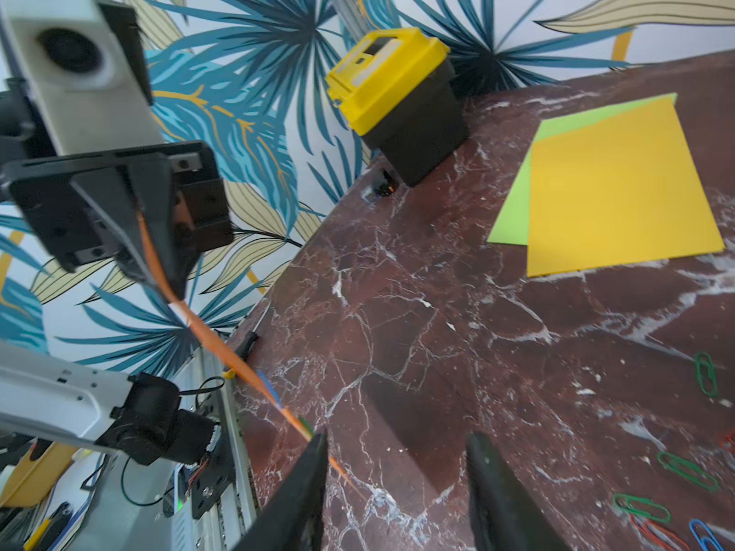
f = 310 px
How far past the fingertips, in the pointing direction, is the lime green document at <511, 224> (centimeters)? Still 30.8 centimeters.
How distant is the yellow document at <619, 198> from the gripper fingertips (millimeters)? roughly 344 millimeters
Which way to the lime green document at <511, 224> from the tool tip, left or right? The lime green document at <511, 224>? right.
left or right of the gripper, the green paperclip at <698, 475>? Hmm, right.
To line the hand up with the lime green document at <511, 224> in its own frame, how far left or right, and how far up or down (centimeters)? Shift 14.2 centimeters right and 3.6 centimeters down.
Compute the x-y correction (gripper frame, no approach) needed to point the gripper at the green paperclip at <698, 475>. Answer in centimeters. Shift 18.5 centimeters right and 10.2 centimeters down.
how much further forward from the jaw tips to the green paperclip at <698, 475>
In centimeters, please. Estimated 5.7 centimeters.
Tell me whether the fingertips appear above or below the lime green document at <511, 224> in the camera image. The fingertips appear below the lime green document at <511, 224> in the camera image.
